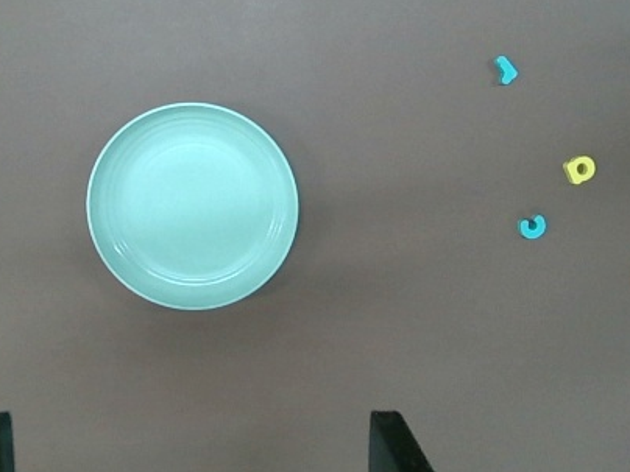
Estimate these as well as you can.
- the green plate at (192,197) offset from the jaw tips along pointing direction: 422 millimeters
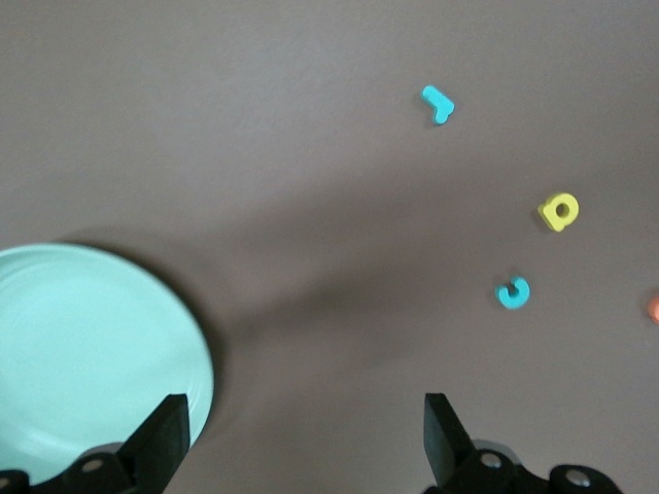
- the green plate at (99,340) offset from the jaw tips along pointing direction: 130 millimeters
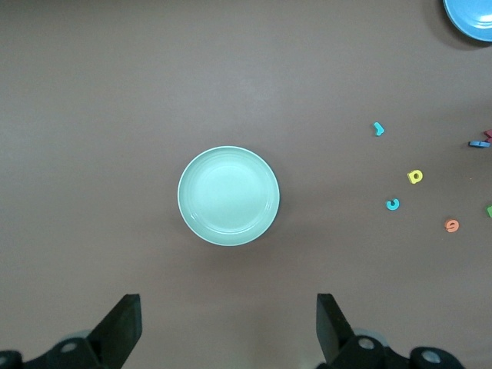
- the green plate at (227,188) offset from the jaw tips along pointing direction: 435 millimeters
